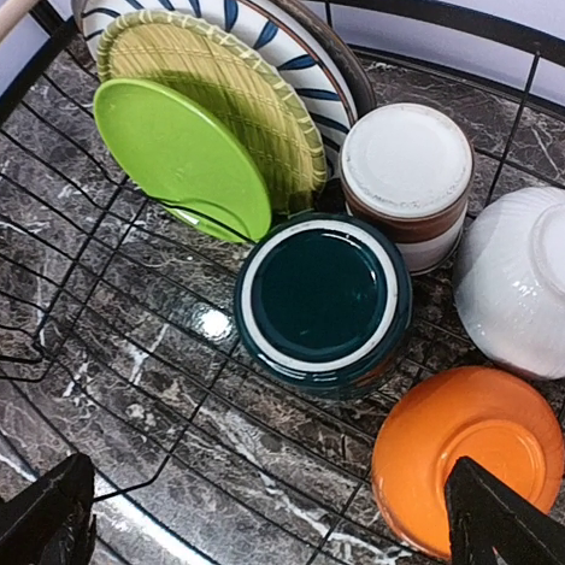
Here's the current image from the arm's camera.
To drag the dish rack @ (76,300) toward the middle of the image, which side of it do you hold, right or left?
Right
To push the lime-green plate @ (166,142) out of the shot without it ever being centred, should the camera turn left or right?
Right
If a curtain were drawn across the photo starting from the left edge, would the dish rack @ (76,300) be hidden before the centre is?
Yes
